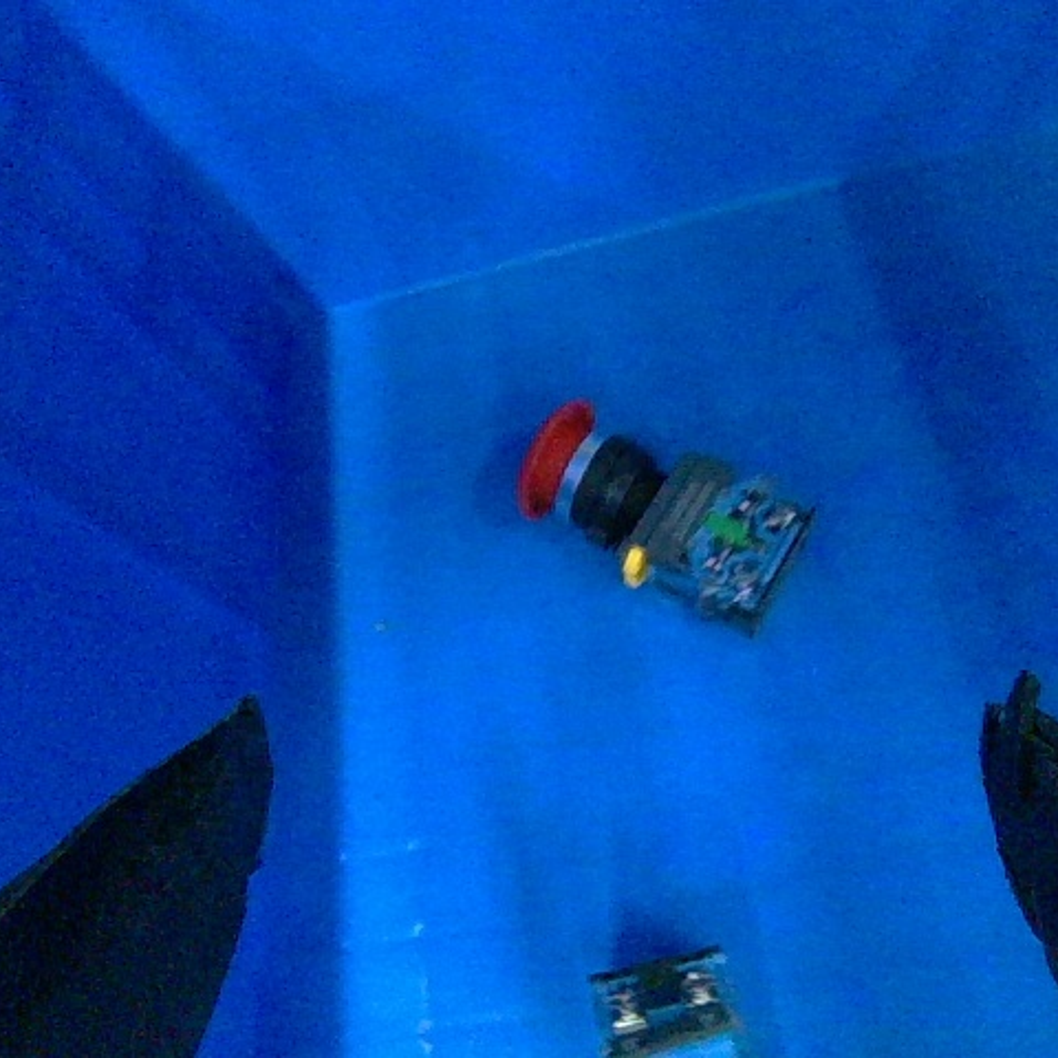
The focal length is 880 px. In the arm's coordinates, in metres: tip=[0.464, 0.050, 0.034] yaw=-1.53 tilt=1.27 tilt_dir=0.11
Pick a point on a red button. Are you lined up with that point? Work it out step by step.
Red button: at (657, 514)
Where the gripper would land, going straight down: (700, 1024)
Gap right in the image: about 0.003 m
Gap up in the image: about 0.127 m
Image right, in the arm's axes = (cos(yaw), sin(yaw)) = (cos(-1.53), sin(-1.53)) = (0.041, -0.999)
Image up, in the arm's axes = (-sin(yaw), cos(yaw)) = (0.999, 0.041)
Move = gap right * image right + gap up * image up = 0.003 * (0.041, -0.999) + 0.127 * (0.999, 0.041) = (0.127, 0.002) m
Goal = tip + move = (0.464, 0.050) + (0.127, 0.002) = (0.591, 0.052) m
Length of the move = sqrt(0.127^2 + 0.002^2) = 0.127 m
Lined up (within 0.02 m)? 0.127 >= 0.02, so no
